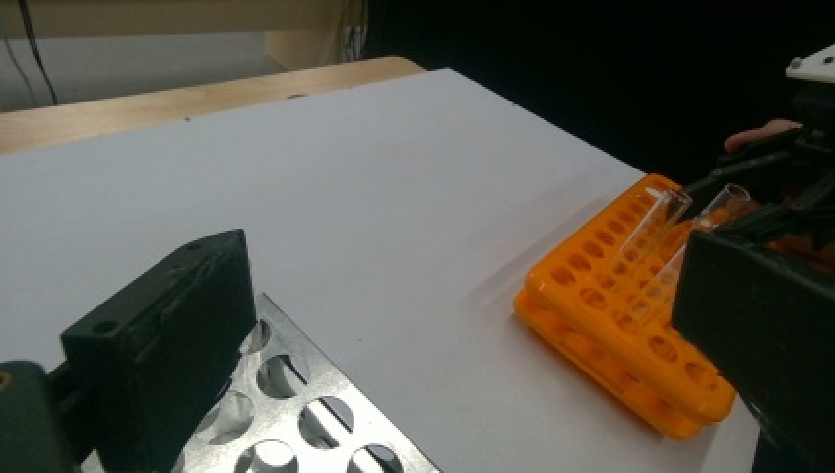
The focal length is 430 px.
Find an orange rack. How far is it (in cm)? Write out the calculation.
Location: (595, 296)
Edges: (580, 230), (727, 410)
Apparent size = sqrt((727 - 580)**2 + (410 - 230)**2) = 232 px
True size ~ 13.6 cm
Distance = focal length * true size / apparent size = 430 * 13.6 / 232 = 25.2 cm
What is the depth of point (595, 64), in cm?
109.7
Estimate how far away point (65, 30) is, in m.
1.199
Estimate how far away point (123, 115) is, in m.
0.413
